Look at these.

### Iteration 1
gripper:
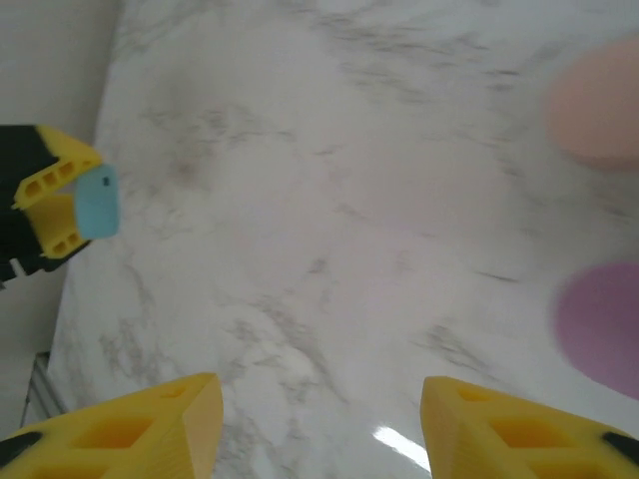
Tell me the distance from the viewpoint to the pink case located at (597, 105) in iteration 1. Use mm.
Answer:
130
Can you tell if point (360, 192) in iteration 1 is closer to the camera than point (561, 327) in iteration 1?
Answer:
No

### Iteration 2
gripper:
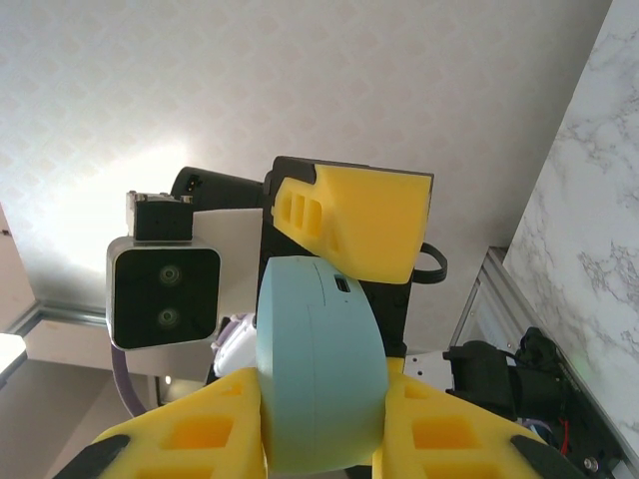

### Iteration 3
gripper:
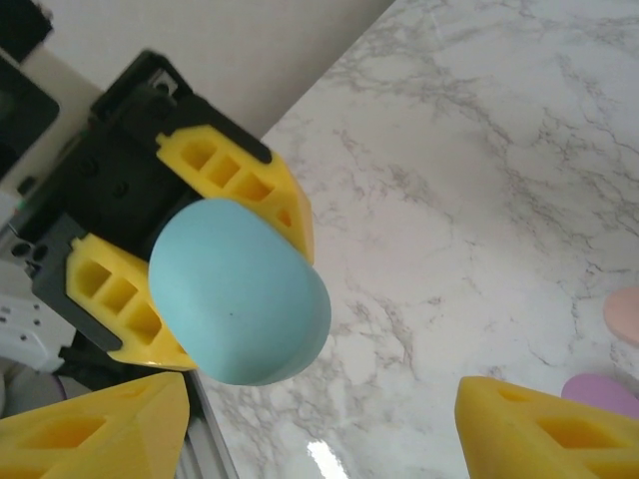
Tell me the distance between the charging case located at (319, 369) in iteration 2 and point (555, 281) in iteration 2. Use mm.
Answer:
566
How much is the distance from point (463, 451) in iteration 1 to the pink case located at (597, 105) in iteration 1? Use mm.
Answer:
123
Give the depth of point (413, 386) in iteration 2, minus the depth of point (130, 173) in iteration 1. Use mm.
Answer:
-366
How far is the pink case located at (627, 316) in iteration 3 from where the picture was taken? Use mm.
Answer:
282
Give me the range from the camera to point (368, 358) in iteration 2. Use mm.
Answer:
80
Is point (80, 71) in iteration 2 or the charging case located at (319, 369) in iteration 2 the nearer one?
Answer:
charging case located at (319, 369) in iteration 2
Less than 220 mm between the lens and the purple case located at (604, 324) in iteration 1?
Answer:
Yes
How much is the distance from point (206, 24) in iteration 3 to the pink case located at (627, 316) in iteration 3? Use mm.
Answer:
669
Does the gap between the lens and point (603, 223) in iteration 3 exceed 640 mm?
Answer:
No
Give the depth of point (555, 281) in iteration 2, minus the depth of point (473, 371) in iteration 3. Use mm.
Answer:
197
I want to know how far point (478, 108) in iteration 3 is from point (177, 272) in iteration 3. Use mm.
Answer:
476
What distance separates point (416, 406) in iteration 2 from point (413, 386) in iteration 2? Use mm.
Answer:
9
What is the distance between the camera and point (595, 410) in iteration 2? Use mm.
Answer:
434
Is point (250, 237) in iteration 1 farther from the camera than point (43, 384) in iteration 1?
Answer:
No
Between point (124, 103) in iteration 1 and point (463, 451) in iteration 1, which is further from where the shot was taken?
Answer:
point (124, 103) in iteration 1
